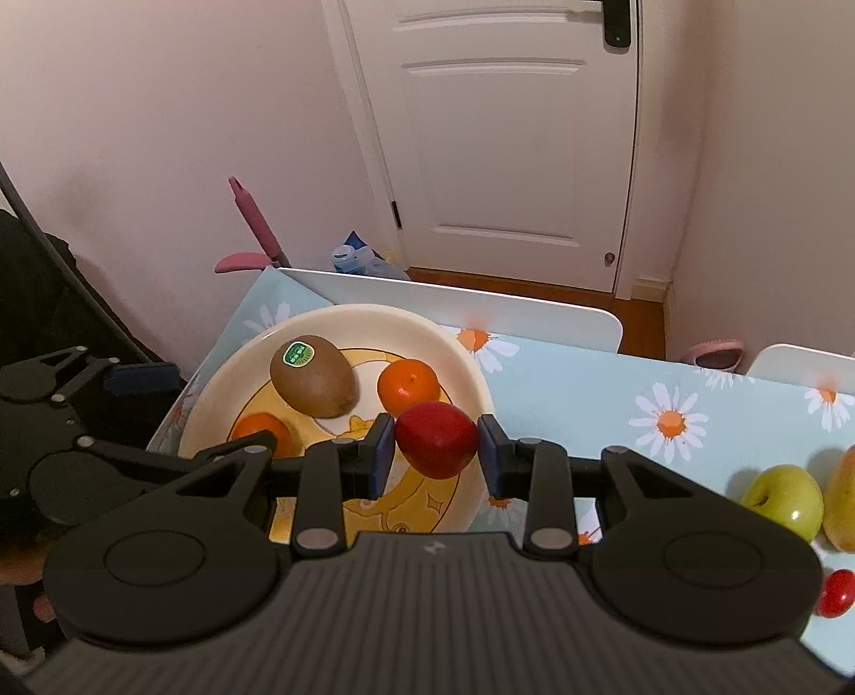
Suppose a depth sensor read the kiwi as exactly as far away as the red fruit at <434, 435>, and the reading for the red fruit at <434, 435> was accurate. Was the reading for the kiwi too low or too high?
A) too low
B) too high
A) too low
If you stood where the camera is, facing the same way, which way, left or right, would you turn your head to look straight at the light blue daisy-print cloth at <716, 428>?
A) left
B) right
B) right
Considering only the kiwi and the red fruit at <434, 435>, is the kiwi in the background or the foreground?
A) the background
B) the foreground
A) the background
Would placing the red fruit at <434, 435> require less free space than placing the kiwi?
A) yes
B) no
A) yes
